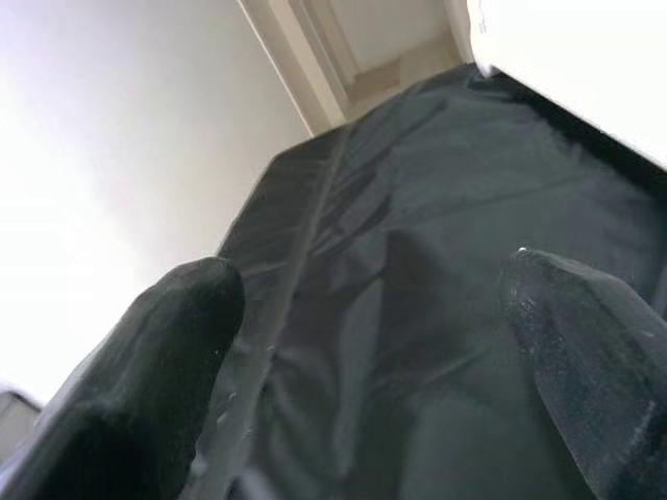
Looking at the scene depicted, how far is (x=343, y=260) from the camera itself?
0.303 metres

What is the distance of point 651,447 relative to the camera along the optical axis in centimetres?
5.7

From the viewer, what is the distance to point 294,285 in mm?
309

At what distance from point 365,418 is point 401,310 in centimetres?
6.5

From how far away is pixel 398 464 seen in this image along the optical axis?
0.558 feet

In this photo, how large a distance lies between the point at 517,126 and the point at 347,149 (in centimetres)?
18.5

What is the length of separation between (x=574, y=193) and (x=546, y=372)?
0.200 meters

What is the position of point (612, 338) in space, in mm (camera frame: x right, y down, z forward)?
(42, 13, 63)

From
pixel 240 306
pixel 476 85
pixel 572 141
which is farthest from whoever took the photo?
pixel 476 85

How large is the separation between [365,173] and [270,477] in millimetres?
275

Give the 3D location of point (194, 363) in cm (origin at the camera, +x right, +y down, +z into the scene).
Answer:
(-2.4, 2.0, 7.2)

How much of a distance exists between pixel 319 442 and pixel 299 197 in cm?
27.6

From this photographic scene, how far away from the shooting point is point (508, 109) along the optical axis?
35.9 centimetres

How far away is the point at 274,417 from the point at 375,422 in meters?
0.059

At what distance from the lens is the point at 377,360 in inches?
8.54

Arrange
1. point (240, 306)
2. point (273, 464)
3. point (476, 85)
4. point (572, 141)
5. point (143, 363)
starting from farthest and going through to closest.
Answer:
point (476, 85), point (572, 141), point (273, 464), point (240, 306), point (143, 363)

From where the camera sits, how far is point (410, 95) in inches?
18.69

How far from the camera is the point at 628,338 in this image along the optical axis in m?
0.061

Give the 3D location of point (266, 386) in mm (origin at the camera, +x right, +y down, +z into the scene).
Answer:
(-39, 78, 239)

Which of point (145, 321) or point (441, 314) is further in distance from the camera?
point (441, 314)

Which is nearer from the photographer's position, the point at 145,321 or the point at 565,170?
the point at 145,321

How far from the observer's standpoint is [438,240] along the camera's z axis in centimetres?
26.8
